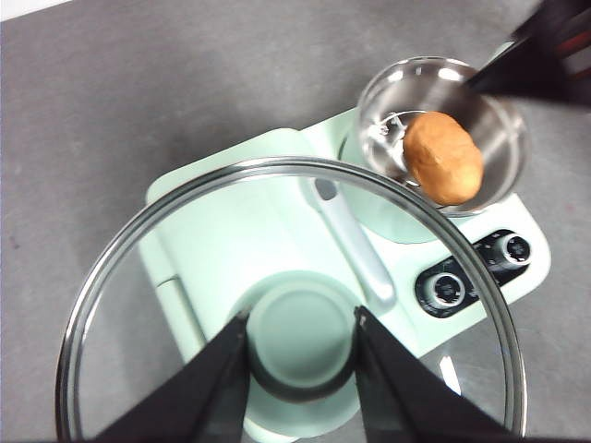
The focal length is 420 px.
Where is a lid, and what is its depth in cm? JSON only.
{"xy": [261, 235], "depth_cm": 37.8}
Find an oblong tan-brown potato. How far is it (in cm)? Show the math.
Position in the image: (441, 156)
Edge pixels: (415, 117), (469, 198)
Size in pixels = √((469 − 415)² + (198 − 117)²) = 97 px
Actual size ≈ 8.8 cm
Distance from the camera = focal length × actual size / size in pixels = 420 × 8.8 / 97 = 38.1 cm
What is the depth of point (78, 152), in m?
0.477
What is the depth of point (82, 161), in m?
0.474
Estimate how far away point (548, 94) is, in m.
0.281
